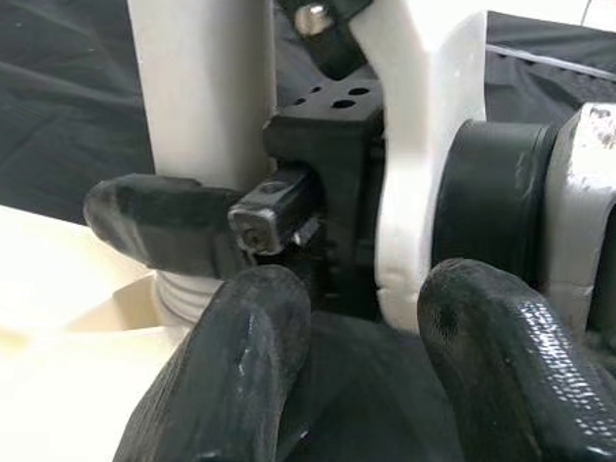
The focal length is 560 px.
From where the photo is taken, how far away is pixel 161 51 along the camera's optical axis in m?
0.14

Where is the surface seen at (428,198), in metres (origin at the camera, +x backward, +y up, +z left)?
(-0.114, 0.007, -0.025)

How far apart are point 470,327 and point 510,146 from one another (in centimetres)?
5.4

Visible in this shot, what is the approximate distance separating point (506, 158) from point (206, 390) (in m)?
0.08

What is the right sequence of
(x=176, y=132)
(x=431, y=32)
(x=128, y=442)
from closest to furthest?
(x=128, y=442) → (x=431, y=32) → (x=176, y=132)

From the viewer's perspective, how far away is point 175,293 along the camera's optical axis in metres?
0.17

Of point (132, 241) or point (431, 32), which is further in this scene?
point (132, 241)

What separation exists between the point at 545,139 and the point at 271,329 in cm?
7.2

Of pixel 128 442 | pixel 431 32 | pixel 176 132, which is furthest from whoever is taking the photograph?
pixel 176 132

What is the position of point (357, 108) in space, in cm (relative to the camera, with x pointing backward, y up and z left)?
(-12.3, 2.7, -1.1)

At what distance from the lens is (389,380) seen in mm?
201

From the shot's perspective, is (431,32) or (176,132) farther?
(176,132)

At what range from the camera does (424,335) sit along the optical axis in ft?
0.31

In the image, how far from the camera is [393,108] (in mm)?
114

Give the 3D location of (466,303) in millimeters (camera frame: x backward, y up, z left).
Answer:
(-77, -10, -22)

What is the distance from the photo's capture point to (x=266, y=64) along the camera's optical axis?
0.15m

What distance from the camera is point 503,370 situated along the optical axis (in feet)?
0.21

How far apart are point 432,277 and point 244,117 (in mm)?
79

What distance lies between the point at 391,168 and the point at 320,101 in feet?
0.09

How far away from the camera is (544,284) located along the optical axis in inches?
4.18

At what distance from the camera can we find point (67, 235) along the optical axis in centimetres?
23.2

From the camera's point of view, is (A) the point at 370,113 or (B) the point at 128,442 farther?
(A) the point at 370,113

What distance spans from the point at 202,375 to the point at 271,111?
10.5 centimetres
